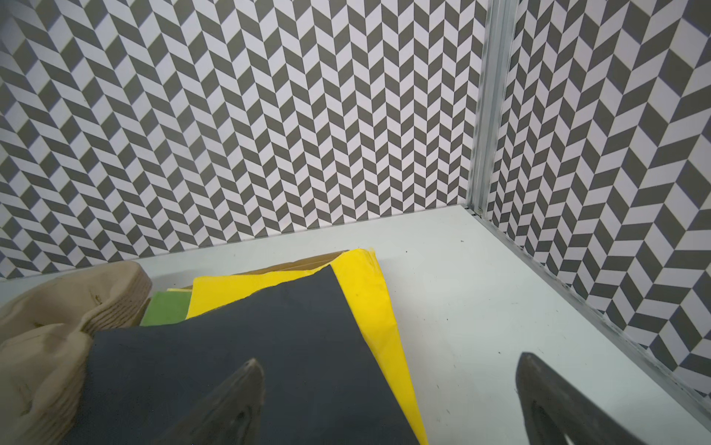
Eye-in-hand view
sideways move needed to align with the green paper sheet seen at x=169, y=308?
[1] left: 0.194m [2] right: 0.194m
[1]
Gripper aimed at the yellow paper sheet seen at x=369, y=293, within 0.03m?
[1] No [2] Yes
[1]
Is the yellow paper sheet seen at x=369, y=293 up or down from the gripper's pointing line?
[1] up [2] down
[2]
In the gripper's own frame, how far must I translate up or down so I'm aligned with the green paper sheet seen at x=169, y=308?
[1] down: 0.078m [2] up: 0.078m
[1]
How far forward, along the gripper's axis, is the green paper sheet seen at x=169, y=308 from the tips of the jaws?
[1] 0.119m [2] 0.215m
[1]
